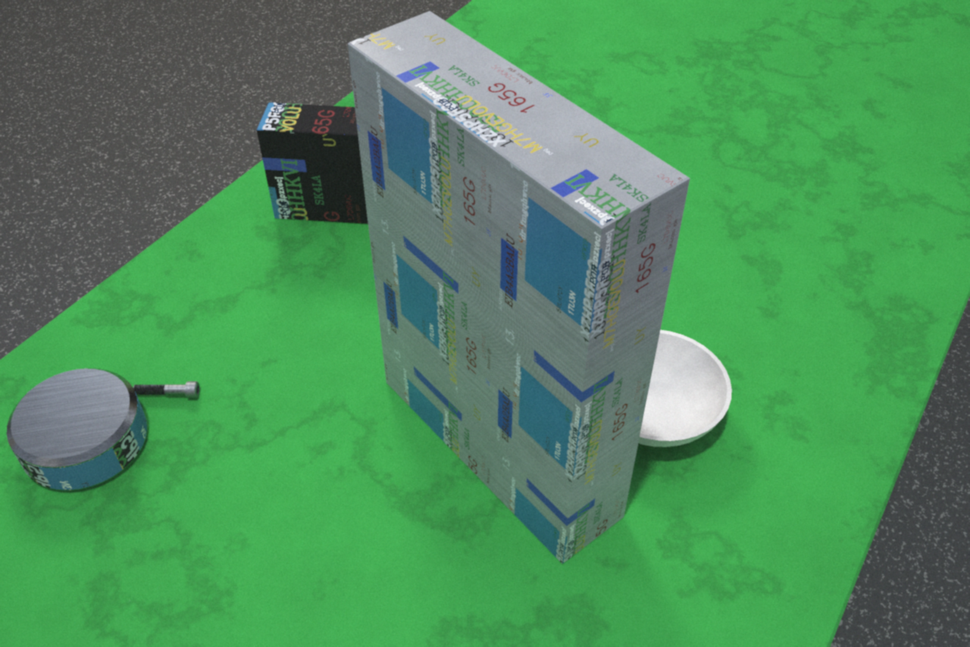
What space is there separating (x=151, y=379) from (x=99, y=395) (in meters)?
0.058

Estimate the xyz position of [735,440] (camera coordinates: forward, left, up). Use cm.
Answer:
(67.2, -17.6, -8.2)

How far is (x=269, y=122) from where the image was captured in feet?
2.547

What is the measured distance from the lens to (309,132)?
76.8 cm

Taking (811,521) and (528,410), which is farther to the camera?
(811,521)

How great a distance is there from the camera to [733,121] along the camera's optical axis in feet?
3.088

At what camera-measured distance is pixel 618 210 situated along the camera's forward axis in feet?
1.344

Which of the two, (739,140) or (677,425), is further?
(739,140)

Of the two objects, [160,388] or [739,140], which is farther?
[739,140]

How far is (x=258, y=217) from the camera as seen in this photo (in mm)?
839

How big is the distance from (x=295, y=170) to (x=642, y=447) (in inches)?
14.45

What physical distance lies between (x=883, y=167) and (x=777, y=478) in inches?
15.26

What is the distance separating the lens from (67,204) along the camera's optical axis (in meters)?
2.036

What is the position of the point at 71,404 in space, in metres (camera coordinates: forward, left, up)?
(0.649, 0.281, -0.055)

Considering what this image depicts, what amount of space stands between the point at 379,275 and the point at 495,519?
0.177 m

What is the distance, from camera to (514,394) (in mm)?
544

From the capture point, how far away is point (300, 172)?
2.616 ft
